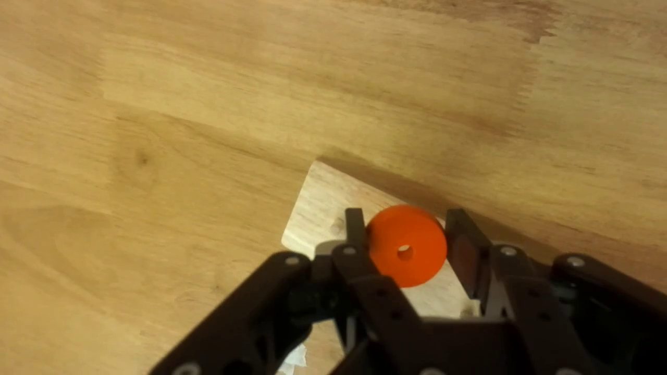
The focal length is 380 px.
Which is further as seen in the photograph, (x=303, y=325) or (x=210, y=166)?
(x=210, y=166)

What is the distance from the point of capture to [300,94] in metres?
0.212

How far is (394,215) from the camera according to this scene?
0.159 meters

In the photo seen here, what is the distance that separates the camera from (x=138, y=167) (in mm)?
247

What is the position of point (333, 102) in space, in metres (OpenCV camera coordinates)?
(-0.001, -0.048, 0.209)

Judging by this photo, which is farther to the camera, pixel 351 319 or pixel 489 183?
pixel 489 183

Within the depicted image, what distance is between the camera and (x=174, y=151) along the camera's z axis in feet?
0.782

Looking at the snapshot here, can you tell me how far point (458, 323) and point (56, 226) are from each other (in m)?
0.291

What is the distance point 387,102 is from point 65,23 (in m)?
0.209

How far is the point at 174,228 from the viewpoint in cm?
24.9

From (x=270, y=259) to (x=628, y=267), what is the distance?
18.0cm

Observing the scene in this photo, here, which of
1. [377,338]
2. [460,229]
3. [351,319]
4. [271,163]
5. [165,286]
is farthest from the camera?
[165,286]

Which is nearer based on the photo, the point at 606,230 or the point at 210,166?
the point at 606,230

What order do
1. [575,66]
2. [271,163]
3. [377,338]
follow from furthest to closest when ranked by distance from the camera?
[271,163], [575,66], [377,338]

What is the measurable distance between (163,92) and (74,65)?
66 millimetres

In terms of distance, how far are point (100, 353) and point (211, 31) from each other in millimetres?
245

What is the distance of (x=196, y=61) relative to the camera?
8.82 inches

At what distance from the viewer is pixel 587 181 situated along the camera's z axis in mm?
186

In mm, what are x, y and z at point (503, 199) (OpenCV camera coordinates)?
(87, 5, 197)

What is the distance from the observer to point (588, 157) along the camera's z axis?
18.4 cm

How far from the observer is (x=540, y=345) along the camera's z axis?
0.252ft

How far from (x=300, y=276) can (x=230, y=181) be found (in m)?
0.135

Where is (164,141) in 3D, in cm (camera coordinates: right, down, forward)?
(-10.6, -3.0, 23.9)
